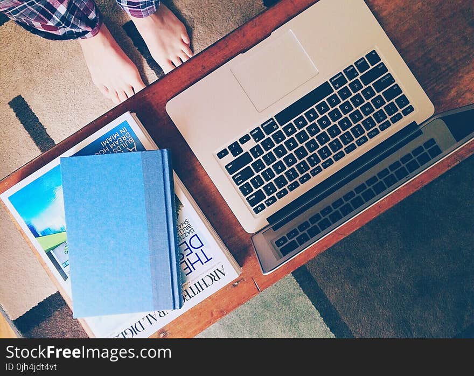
Along the viewing direction, how far away is the black key seen at (304, 103)?
25.1 in.
longest dimension the black key seen at (304, 103)
3.6 in.
How wide should I open the fingers to get around the blue hardcover book?
6.0 in.
Please estimate the real-world length of the laptop keyboard, taking its longest visible dimension.
10.8 in.
the laptop trackpad, width
4.1 in.
How far apart are the blue hardcover book seen at (122, 233) and the laptop keyboard seen at (315, 132) in real space, point to point?
12.3 in.
Estimate the actual length of the blue hardcover book.
8.9 in.
